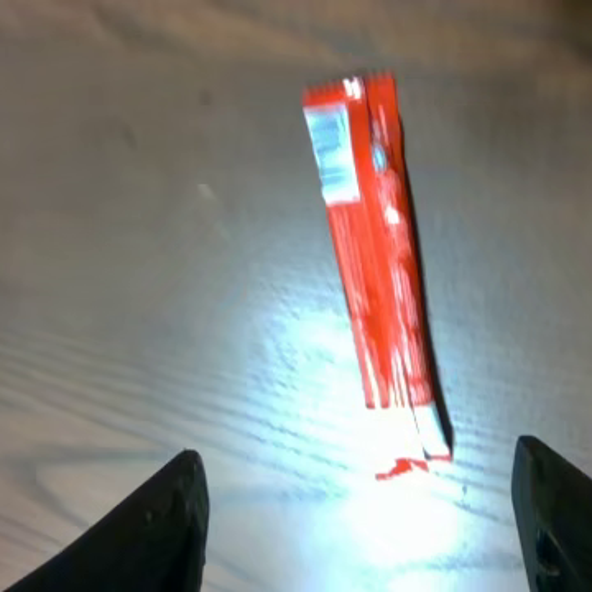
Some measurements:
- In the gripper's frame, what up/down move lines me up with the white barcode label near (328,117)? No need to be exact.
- It's 2 in up.
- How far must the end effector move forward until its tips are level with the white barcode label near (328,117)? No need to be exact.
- 5 in ahead.
